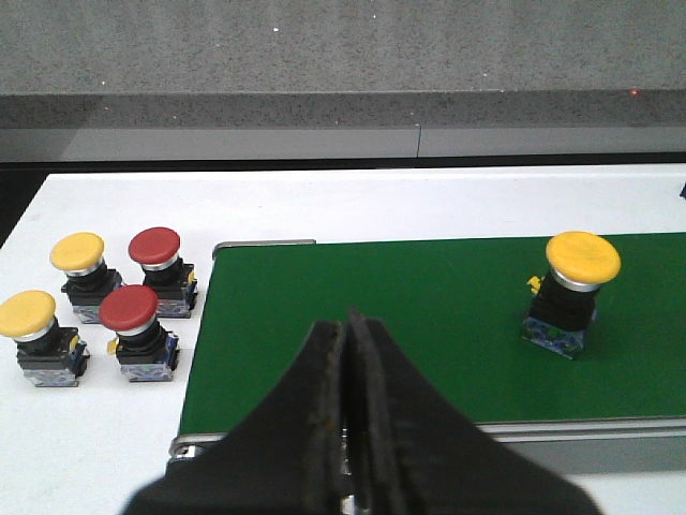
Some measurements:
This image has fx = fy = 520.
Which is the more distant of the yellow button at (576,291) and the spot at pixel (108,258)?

The spot at pixel (108,258), by depth.

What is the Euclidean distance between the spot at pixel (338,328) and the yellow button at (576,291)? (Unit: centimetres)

It comes to 23.0 centimetres.

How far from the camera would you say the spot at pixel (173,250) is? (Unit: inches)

15.6 inches.

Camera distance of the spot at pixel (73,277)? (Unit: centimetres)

Roughly 39.6 centimetres.

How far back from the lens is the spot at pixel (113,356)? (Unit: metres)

0.413 metres or so.

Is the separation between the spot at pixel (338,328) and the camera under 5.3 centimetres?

no

